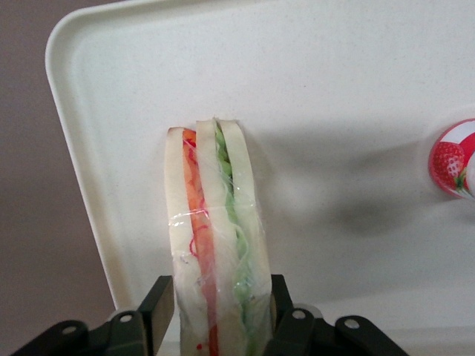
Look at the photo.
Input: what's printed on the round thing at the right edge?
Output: strawberries
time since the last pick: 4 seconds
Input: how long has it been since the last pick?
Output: it's been 4 seconds since the last pick.
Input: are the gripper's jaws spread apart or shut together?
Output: spread apart
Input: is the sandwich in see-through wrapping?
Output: yes, it is
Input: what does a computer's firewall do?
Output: filters network traffic
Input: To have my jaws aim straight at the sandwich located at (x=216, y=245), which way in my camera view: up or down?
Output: Up
